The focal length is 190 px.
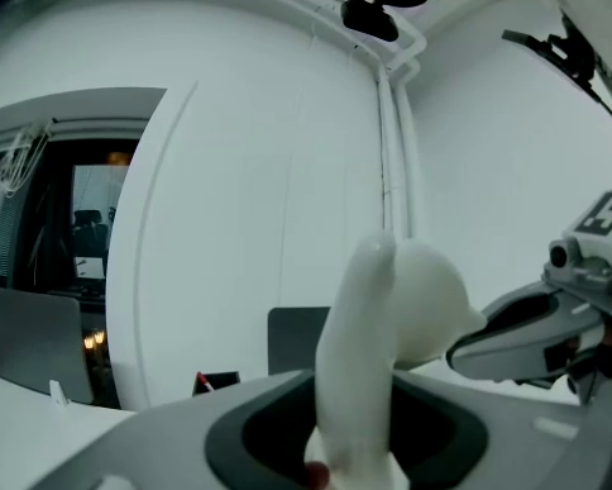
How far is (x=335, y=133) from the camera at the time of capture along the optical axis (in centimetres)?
87.5

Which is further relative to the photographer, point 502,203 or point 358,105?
point 358,105

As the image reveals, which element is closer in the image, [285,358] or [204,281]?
[285,358]

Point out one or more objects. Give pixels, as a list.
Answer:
- bear (371, 332)

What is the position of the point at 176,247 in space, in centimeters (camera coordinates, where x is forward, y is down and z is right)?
(53.6, -0.3, -39.0)

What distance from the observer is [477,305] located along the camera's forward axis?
62.0 cm

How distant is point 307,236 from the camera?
729 millimetres

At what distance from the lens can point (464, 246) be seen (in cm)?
73.1

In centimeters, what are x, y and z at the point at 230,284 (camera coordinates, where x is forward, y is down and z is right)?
(58.6, 11.8, -24.0)

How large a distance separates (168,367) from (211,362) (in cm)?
13.6

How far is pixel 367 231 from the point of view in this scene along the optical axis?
86.1 cm

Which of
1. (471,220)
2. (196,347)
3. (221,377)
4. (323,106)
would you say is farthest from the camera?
(323,106)

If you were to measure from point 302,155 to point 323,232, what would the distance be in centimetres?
33.3

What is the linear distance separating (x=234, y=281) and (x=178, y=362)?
30.9cm

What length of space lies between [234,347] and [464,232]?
3.600ft

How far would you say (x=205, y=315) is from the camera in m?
0.535

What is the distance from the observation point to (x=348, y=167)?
0.872 metres

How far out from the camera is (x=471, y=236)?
0.712m
